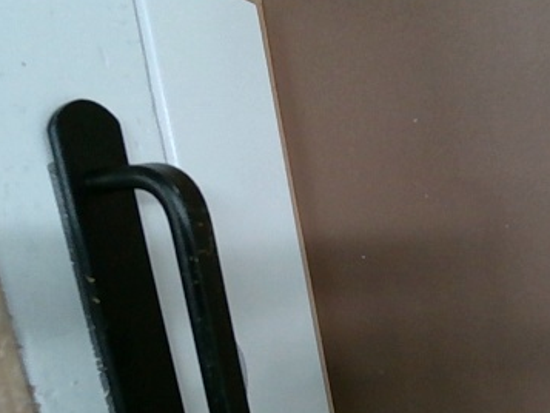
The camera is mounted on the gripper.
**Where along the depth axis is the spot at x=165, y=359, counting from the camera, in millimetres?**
195

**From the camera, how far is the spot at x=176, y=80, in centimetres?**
23.8

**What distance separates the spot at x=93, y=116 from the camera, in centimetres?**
18.8

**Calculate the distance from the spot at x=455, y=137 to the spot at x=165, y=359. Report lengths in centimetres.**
18.0

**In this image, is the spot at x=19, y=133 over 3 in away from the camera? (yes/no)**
yes

